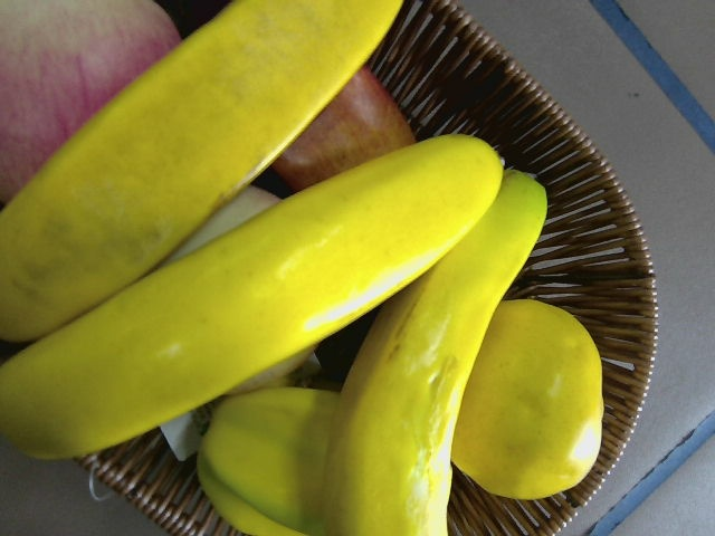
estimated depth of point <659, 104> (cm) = 25.3
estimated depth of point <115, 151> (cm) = 12.8
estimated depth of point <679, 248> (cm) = 26.1
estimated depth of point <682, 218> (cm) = 26.0
